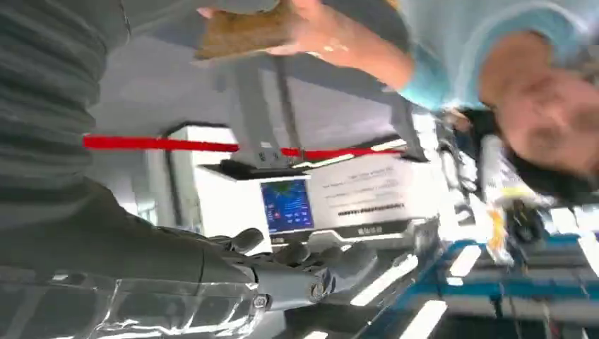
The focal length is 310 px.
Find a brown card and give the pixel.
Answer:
(244, 32)

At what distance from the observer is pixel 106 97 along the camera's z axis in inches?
93.19
